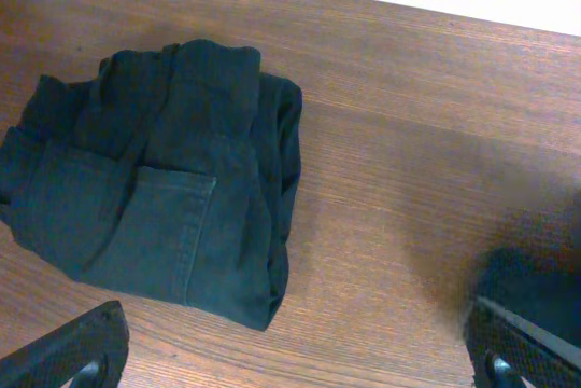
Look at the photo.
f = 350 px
How big is the gap between the gripper tips and the dark garment at (137, 182) (m)? Format: JSON

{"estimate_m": 0.202}

